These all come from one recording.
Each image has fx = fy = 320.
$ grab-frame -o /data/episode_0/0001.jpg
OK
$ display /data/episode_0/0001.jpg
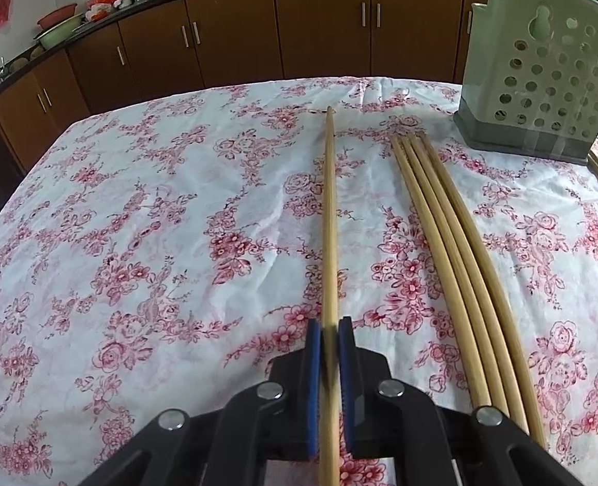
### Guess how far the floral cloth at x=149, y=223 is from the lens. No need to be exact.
19 centimetres

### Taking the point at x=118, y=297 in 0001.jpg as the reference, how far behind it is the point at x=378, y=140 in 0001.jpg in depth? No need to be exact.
7 centimetres

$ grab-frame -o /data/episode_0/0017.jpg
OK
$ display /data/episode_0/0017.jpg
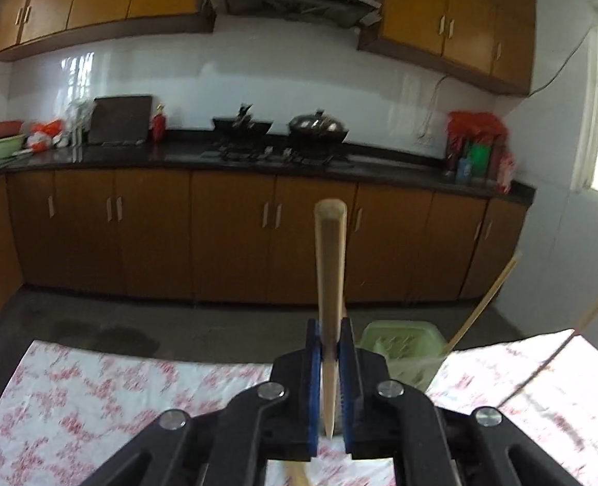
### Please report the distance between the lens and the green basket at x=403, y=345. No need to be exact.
37 centimetres

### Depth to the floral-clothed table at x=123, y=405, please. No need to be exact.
35 centimetres

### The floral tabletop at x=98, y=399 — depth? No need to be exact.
34 centimetres

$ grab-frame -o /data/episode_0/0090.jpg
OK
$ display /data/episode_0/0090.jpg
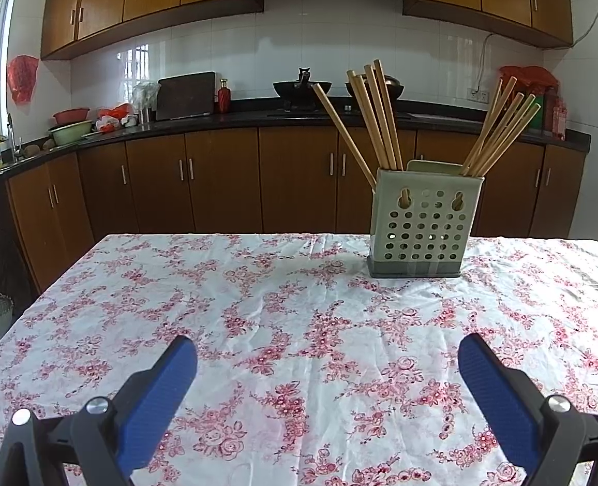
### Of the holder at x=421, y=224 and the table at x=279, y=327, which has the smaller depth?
The table

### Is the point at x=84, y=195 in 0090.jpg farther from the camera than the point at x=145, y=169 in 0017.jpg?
Yes

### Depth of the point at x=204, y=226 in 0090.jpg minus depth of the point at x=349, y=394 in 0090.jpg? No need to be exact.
144 centimetres

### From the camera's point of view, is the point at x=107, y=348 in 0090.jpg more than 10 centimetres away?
Yes

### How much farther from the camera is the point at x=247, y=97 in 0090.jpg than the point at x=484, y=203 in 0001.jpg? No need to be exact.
174 centimetres

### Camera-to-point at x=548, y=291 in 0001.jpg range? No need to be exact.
13 centimetres

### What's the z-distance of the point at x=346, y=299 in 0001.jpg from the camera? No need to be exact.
14 centimetres

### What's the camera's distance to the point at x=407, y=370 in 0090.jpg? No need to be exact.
26 centimetres

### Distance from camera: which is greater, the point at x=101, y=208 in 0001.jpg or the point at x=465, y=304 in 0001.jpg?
The point at x=101, y=208 in 0001.jpg

